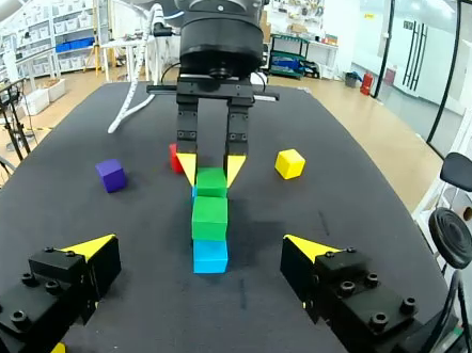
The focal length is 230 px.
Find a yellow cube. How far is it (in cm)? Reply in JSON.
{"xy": [290, 162], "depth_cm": 30.5}
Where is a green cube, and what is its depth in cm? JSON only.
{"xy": [209, 212], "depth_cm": 19.0}
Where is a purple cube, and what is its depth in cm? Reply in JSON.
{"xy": [110, 170], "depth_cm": 27.3}
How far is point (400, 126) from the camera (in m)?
2.442
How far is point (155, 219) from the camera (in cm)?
25.2
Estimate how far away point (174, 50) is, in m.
3.584
